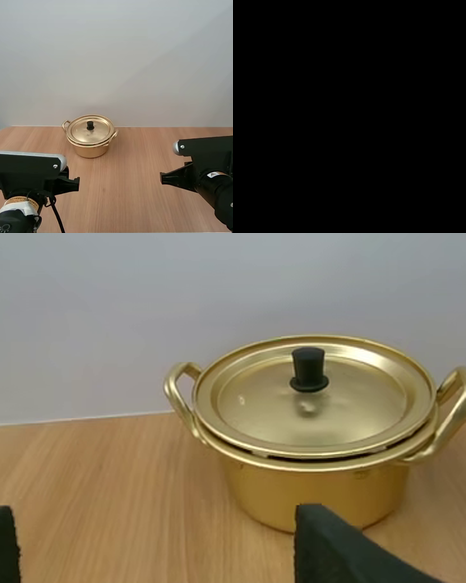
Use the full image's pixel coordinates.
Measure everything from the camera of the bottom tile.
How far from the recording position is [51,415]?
20.25 inches

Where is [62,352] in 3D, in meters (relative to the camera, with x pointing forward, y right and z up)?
(0.481, -0.169, 0.055)

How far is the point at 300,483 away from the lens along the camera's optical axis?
0.980 ft

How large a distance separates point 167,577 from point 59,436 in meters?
0.227

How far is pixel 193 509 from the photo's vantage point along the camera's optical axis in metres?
0.366

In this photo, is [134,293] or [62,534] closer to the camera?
[62,534]

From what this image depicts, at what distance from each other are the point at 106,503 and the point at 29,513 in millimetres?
60

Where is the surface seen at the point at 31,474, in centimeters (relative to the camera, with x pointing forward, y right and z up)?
(42.5, -17.6, -5.9)

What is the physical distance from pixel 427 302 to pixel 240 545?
0.287 m

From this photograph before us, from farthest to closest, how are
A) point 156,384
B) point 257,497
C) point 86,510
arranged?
point 156,384 → point 86,510 → point 257,497

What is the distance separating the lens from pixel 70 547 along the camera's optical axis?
0.339m

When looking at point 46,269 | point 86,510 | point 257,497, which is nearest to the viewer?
point 257,497

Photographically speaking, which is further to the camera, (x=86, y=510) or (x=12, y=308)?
(x=12, y=308)

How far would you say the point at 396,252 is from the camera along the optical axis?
1.443 ft

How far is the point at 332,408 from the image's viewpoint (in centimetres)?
32.9

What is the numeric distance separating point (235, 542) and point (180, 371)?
13.3cm

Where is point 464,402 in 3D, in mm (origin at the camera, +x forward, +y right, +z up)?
(302, 137, 3)

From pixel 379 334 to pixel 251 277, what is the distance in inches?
5.31

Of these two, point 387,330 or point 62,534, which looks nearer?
point 62,534

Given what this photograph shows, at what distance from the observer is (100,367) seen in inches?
19.29

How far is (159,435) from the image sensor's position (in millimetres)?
466

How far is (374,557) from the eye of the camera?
87mm
